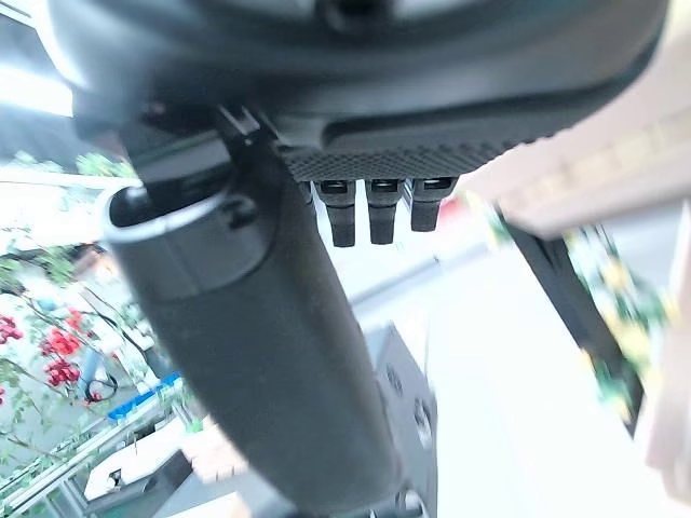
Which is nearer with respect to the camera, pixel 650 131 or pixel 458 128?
pixel 458 128

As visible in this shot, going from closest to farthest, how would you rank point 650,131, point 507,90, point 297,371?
1. point 507,90
2. point 297,371
3. point 650,131

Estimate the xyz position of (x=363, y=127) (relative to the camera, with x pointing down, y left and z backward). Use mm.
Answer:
(-24, -3, -56)

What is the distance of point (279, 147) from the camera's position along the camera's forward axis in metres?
0.062

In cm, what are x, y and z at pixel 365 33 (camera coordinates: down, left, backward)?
(-3.1, -0.3, -4.4)

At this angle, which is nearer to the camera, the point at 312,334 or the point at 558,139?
the point at 312,334

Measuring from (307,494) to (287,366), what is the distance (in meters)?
0.048

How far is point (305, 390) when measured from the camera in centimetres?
7.2

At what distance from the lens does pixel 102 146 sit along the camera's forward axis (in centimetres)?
5.7

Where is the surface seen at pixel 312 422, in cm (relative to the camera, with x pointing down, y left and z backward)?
(3.7, 0.8, -7.8)

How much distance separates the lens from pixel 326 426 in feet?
0.262

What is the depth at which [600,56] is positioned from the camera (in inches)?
1.77

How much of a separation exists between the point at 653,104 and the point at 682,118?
17mm

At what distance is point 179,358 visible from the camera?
0.212ft

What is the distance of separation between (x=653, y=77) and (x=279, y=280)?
241mm

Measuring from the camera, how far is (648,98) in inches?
7.20

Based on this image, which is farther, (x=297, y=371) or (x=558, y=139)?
(x=558, y=139)

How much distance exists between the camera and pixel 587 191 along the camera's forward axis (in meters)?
0.235

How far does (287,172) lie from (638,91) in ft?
0.753

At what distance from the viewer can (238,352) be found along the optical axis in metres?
0.064

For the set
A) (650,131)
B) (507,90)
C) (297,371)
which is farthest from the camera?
(650,131)

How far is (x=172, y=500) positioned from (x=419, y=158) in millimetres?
1254

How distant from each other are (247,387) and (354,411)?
29mm
